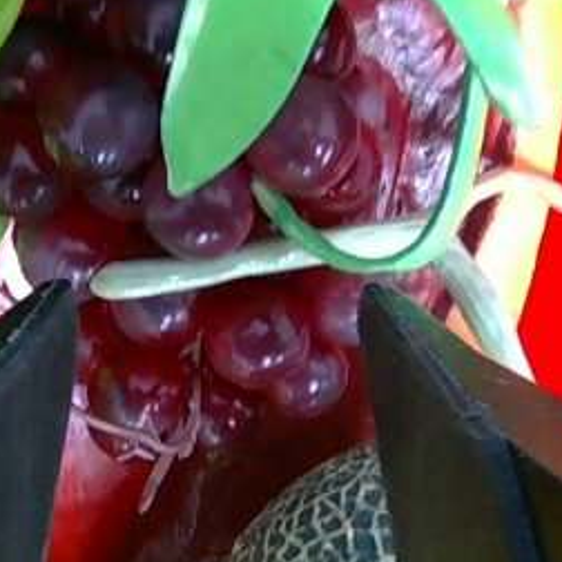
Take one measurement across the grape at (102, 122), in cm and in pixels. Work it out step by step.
True span ≈ 2.0 cm
Edge pixels: (82, 61), (121, 178)
Span in pixels = sqrt((121 - 82)^2 + (178 - 61)^2) = 123 px
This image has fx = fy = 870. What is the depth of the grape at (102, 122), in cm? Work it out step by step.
Depth = focal length * true span / span in pixels = 870 * 2.0 / 123 = 14.1 cm
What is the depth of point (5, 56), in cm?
15.8
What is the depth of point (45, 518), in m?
0.12
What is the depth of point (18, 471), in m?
0.11
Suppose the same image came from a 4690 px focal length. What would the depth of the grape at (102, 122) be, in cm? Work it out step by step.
Depth = focal length * true span / span in pixels = 4690 * 2.0 / 123 = 76.3 cm
